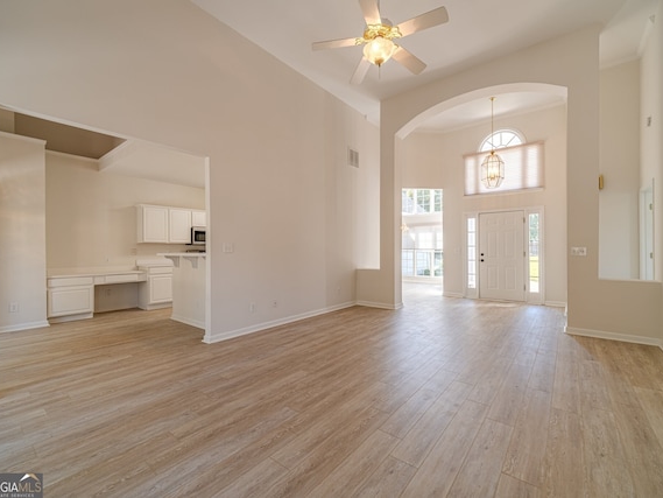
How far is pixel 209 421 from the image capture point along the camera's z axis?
6.75ft

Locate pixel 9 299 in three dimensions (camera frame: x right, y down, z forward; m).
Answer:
(-4.75, 0.74, 4.48)

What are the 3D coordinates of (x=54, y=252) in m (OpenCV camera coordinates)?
(-5.09, 0.07, 5.55)

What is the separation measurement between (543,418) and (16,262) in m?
6.80

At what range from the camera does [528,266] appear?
6253mm

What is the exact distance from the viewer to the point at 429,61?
4542 mm

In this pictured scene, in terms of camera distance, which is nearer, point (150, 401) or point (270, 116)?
point (150, 401)

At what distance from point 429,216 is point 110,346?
9.93 m

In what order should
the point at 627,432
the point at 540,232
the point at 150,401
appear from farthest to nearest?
the point at 540,232 → the point at 150,401 → the point at 627,432

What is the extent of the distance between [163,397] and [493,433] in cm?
247

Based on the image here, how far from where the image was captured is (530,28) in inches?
150

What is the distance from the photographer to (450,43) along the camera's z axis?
4.13 meters

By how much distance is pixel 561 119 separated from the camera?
232 inches

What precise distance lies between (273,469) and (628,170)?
6.80 meters

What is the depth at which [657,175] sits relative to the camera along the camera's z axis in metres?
3.58

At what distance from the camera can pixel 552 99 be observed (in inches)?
229

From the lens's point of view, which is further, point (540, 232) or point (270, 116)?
point (540, 232)

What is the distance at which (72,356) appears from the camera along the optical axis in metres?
3.42

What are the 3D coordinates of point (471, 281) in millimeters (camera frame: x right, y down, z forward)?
(3431, 800, 7019)

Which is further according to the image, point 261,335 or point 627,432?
point 261,335

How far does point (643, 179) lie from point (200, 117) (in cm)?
668

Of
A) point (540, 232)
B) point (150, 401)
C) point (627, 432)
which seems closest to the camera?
point (627, 432)

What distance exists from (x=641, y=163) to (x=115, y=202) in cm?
976
